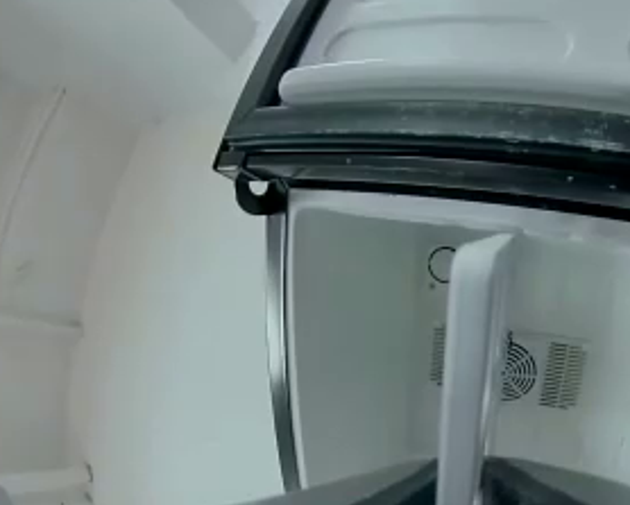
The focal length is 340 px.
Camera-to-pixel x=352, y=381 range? Approximately 31.9 cm
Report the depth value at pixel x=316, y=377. Approximately 28.1 cm
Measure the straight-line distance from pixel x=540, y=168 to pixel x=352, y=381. Approximately 26.3 cm
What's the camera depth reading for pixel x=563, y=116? Approximately 10.8 cm
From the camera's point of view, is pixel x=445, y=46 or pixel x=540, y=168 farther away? Pixel x=445, y=46
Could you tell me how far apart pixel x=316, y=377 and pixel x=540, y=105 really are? Approximately 25.0 cm
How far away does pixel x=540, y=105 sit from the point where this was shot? Approximately 11.5 cm
